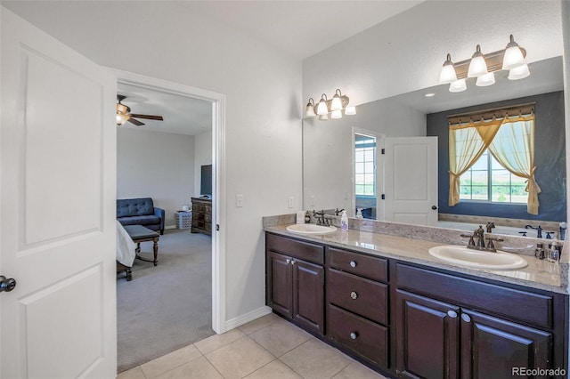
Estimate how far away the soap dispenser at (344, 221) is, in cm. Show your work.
Edges: (344, 210), (344, 230)
Physical span: about 19.0 cm
Span in the image = 230 - 210 = 20 px
Focal length: about 270 px
Distance from the camera = focal length * physical span / span in the image = 270 * 19.0 / 20 = 256.5 cm
